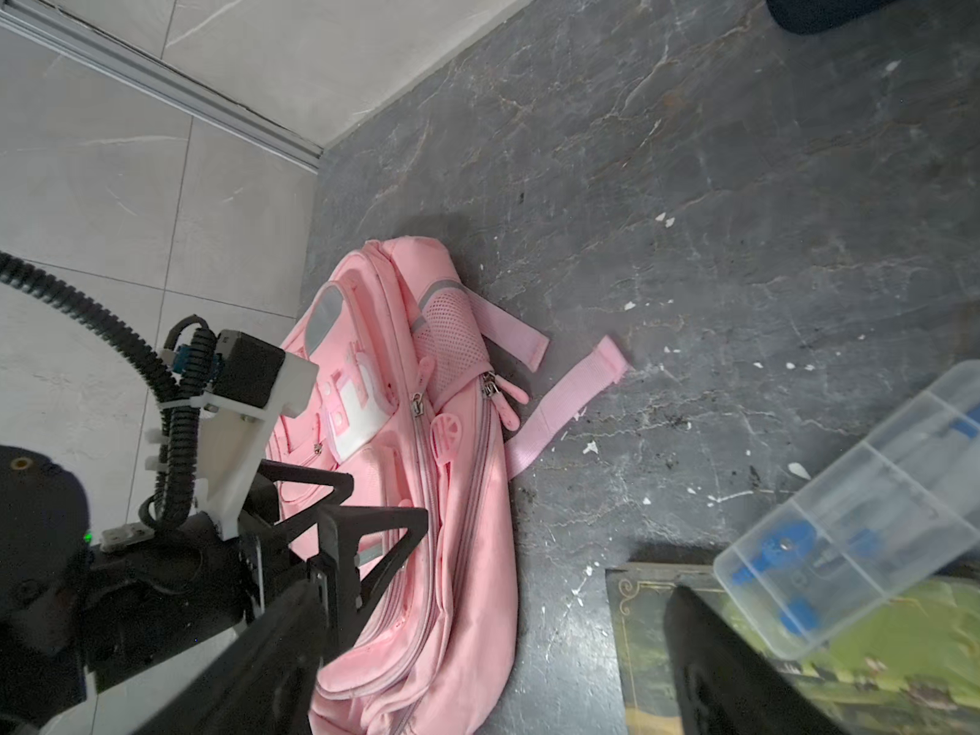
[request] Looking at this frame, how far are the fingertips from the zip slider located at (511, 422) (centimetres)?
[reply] 21.8 cm
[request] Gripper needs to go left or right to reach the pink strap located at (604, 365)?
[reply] right
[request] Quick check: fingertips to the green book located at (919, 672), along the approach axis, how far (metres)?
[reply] 0.028 m
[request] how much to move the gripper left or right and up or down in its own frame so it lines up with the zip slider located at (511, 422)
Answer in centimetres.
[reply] right: 1.7 cm / down: 8.8 cm
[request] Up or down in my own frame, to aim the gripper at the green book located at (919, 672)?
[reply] down
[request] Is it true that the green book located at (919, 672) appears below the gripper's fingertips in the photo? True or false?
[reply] true
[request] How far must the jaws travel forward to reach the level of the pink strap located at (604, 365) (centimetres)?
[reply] 18.2 cm
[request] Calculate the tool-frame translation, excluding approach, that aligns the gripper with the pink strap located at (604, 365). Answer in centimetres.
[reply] right: 7.7 cm / down: 3.5 cm
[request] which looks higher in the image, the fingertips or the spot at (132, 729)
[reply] the fingertips
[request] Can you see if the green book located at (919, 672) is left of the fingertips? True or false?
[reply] false
